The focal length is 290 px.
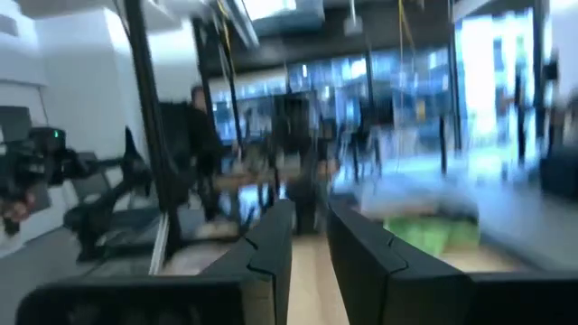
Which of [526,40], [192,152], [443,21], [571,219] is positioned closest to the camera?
[192,152]

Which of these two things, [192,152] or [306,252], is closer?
[306,252]

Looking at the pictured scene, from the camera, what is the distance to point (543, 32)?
11.593ft

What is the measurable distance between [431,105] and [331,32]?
1838 mm

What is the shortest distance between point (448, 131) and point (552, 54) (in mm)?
1437

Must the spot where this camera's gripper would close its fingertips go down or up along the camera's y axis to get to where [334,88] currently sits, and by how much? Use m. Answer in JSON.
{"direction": "up", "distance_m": 1.131}

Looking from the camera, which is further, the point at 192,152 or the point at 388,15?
the point at 388,15

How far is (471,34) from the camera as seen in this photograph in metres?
4.06

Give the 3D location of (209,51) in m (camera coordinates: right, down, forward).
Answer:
(-1.140, -1.607, 4.277)

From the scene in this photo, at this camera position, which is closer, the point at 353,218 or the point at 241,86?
the point at 353,218

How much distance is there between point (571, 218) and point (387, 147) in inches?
88.40

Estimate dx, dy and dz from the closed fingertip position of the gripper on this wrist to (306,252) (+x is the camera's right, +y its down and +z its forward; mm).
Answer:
(36, 201, 604)

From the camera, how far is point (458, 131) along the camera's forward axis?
14.289 feet

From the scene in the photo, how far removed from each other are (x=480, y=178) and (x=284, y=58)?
3.33m

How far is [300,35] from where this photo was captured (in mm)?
4365

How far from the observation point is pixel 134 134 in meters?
4.11

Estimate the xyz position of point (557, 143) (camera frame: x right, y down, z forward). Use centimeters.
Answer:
(320.4, -21.3, 344.6)

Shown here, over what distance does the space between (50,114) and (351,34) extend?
14.538ft

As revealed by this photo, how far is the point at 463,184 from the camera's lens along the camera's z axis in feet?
13.07

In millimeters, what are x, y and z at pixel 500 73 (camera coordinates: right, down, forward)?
(2940, -1218, 4005)

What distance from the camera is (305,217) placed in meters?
0.79

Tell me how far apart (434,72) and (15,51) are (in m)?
5.74

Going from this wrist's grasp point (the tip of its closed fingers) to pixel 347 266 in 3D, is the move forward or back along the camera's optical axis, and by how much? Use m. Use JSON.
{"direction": "back", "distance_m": 0.024}

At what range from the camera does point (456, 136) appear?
4370 mm

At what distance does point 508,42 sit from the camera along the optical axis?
389.9 cm

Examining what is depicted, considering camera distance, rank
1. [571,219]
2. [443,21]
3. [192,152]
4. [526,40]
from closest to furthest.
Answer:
[192,152]
[571,219]
[526,40]
[443,21]

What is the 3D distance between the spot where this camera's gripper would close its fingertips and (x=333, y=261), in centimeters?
1.9
